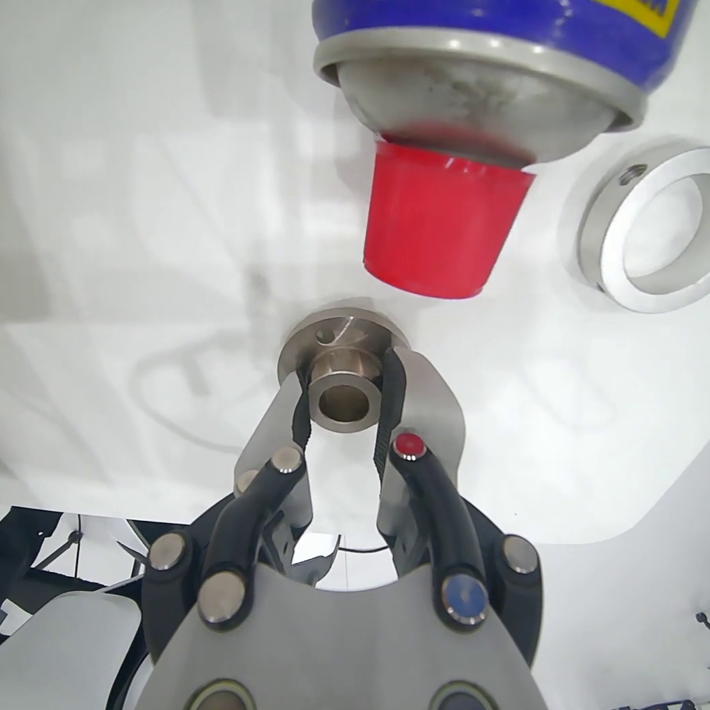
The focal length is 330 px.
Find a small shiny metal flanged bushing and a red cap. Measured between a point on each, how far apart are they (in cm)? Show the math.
Small shiny metal flanged bushing: pixel (340, 347), depth ≈ 12.7 cm
Red cap: pixel (443, 215), depth ≈ 6.6 cm
Offset across the image ≈ 3.4 cm
Depth offset = 12.7 - 6.6 = 6.1 cm
Total distance = √(offset across the image² + depth offset²) = √(3.4² + 6.1²) = 7.0 cm
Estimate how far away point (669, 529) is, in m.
1.28
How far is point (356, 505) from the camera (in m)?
0.21
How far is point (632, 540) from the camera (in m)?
1.31
